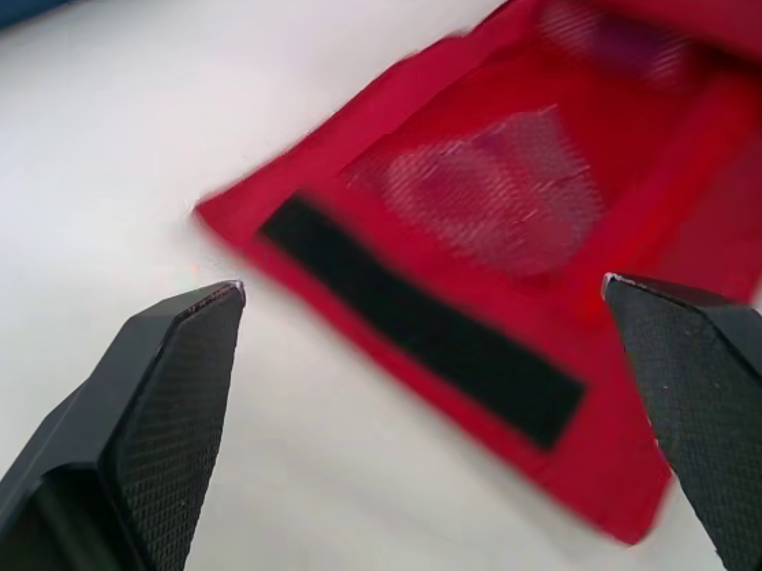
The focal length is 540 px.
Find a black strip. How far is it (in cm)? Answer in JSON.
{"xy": [512, 380], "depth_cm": 15.6}
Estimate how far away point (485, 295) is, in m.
0.173
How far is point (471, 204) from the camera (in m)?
0.195
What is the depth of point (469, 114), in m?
0.230
